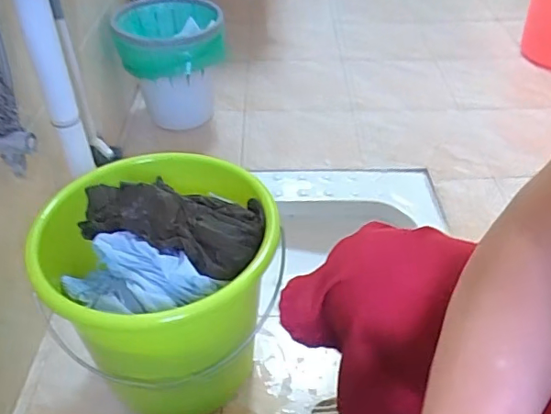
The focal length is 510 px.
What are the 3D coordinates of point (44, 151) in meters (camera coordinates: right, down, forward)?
(-0.387, -0.094, 0.857)

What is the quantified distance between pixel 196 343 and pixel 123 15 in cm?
95.0

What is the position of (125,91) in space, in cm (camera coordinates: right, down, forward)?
(-37.5, -28.8, 127.6)

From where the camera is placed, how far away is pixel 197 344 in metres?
0.614

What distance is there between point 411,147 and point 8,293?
94.2 centimetres

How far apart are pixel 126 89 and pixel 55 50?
1.531ft

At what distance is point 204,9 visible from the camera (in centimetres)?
124.2

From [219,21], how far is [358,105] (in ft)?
1.525

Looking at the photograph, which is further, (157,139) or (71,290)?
(157,139)

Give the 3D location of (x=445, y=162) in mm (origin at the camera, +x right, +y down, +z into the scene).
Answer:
(415, -110, 1252)

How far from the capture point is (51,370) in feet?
2.667

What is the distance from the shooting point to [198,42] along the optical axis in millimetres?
1097

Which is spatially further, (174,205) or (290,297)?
(174,205)

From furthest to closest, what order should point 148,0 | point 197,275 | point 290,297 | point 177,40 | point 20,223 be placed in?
point 148,0, point 177,40, point 20,223, point 197,275, point 290,297

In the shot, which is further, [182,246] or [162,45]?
[162,45]

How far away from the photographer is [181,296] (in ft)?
2.061

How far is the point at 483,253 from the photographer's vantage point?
1.137 ft

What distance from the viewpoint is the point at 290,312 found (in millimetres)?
451

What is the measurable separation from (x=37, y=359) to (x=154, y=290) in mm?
344

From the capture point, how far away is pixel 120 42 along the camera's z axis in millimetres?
1130

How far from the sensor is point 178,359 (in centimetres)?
62.8

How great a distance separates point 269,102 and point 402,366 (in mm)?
1073

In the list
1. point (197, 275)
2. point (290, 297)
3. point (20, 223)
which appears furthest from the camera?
point (20, 223)
